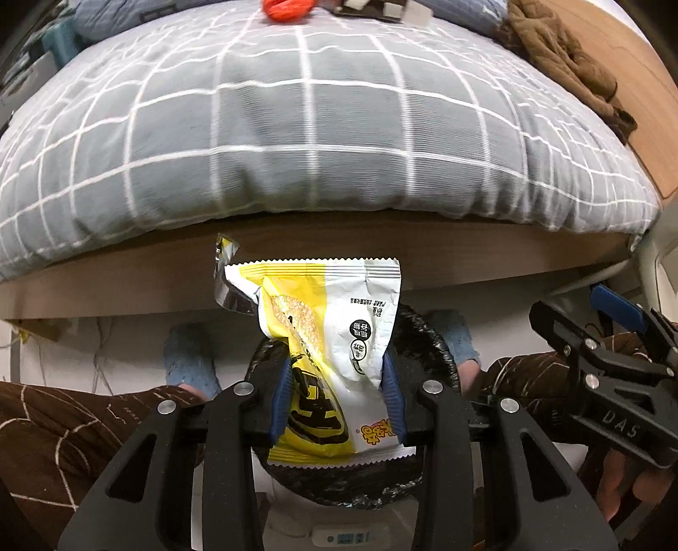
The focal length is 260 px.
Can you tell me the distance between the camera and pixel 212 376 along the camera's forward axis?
0.471 meters

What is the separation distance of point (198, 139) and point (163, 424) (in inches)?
4.54

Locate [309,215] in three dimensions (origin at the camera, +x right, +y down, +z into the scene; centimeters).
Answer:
(-1.9, -4.4, 17.6)

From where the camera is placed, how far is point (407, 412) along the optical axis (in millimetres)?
67

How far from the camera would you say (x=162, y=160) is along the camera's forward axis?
0.310ft

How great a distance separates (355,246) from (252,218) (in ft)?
0.299

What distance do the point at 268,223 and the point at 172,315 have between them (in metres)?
0.515

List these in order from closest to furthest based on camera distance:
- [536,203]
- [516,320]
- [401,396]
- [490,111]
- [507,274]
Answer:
[401,396], [490,111], [536,203], [507,274], [516,320]

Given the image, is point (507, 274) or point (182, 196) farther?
point (507, 274)

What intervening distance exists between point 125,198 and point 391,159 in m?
0.135

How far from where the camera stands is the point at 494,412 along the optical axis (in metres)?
0.061

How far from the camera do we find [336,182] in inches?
4.58

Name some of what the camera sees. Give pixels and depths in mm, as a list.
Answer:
- yellow-and-white snack wrapper (326, 338): 98 mm
- grey checked quilt (313, 140): 106 mm

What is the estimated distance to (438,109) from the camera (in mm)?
110

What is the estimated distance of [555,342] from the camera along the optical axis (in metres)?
0.096

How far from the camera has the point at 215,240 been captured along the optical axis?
0.573ft

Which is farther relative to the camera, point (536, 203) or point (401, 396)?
point (536, 203)

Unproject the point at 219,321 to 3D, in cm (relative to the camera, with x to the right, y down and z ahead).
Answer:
(-26.7, 9.7, 54.9)
